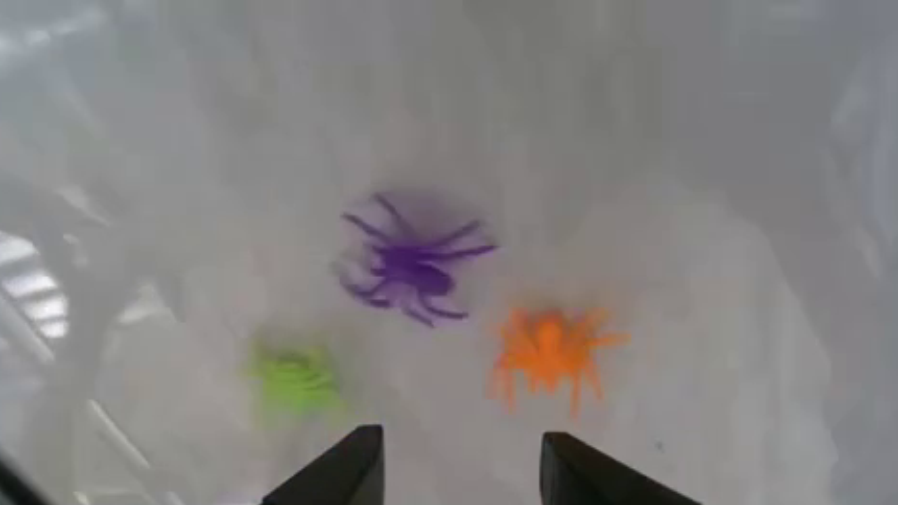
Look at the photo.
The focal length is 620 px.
> An arm moving in from the image's right side grabs the first object it reaches horizontally. Which is it, the orange spider near (549, 350) or the green spider near (290, 375)?
[A] the green spider
[B] the orange spider
[B]
> If the green spider near (290, 375) were pushed directly away from the centre of the photo, which way would it move in the image, right or left?
[A] left
[B] right
[A]
> To slide the orange spider near (549, 350) horizontally in the image until it touches the purple spider near (411, 258), which way does the orange spider near (549, 350) move, right or left?
[A] right
[B] left
[B]
> Using top-left origin pixel coordinates, which of the green spider near (290, 375) or the purple spider near (411, 258) has the maximum vertical coordinate?
[A] the purple spider
[B] the green spider
[B]
